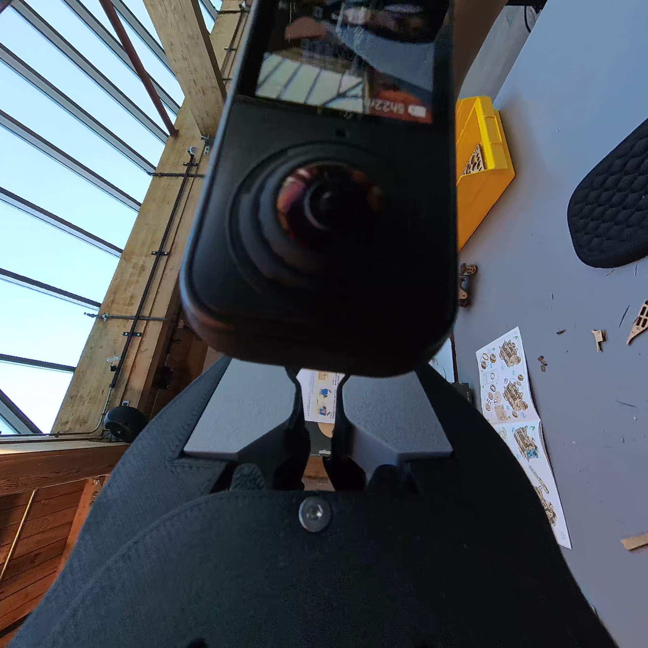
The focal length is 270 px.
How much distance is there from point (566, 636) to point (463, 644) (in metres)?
0.01

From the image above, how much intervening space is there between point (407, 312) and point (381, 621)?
44 mm

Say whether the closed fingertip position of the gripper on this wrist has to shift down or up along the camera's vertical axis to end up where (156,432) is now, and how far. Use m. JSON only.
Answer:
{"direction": "down", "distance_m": 0.042}

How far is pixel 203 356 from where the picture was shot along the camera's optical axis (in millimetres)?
4537

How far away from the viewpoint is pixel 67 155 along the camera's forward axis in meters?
3.42

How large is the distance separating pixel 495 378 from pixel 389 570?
568 millimetres

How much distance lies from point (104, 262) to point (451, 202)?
485.1 centimetres

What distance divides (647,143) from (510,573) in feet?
1.39

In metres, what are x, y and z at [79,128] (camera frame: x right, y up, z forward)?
(-3.299, 2.639, 3.668)

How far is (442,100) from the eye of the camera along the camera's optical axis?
50mm

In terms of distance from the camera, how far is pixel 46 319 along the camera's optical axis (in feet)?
10.31

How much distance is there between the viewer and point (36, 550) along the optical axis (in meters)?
2.30

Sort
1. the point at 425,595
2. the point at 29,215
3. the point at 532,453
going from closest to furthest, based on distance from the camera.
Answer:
the point at 425,595
the point at 532,453
the point at 29,215

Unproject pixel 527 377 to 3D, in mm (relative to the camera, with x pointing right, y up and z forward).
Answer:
(322, -85, 431)

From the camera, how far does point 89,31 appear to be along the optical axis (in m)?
3.91

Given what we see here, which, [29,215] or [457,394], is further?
[29,215]

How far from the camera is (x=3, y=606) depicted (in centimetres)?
208.2

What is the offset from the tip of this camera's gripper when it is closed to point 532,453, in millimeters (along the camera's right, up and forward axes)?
(314, -209, 255)

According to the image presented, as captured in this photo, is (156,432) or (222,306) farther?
(156,432)

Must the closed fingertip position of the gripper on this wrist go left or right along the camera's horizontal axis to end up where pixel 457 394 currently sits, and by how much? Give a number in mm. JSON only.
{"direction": "right", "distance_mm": 40}

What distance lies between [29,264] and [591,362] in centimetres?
462.2

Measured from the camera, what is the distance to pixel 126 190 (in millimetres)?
4039

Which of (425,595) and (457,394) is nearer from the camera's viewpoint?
(425,595)

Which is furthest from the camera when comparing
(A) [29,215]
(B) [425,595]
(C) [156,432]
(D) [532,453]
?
(A) [29,215]

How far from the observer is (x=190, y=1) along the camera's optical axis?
10.107ft

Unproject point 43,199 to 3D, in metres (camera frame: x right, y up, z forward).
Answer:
(-3.350, 1.483, 3.241)

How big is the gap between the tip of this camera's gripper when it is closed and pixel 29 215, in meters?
4.71
